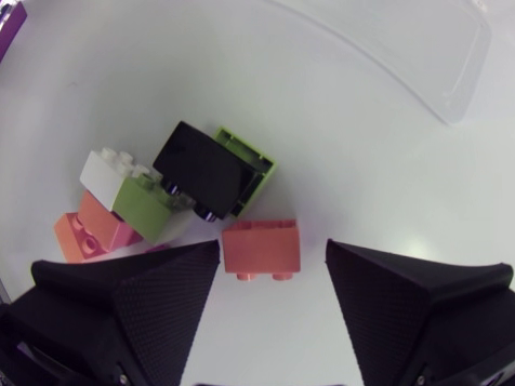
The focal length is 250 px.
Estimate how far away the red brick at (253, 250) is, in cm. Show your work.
True size: about 3.6 cm
Endpoints: (221, 250), (300, 250)
Apparent size = 300 - 221 = 79 px
Distance = focal length * true size / apparent size = 250 * 3.6 / 79 = 11.4 cm
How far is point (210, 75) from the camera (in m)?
0.134
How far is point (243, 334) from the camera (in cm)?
12.6
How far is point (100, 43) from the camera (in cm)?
14.5
